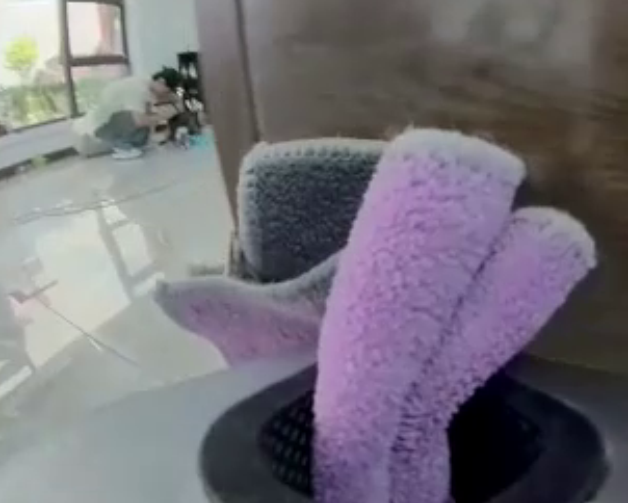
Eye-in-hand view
The distance between the lens and the spot at (186, 177) is 5.6 feet.
Measured from the camera, the spot at (146, 34) is 11.7 feet away.
The depth of the spot at (173, 32) is 12.3 feet.
The picture puts the spot at (132, 229) at a depth of 3.9 feet.
In this image, the depth of the spot at (132, 38) is roughly 11.4 feet.
In camera coordinates, the spot at (92, 111) has a depth of 8.1 feet.
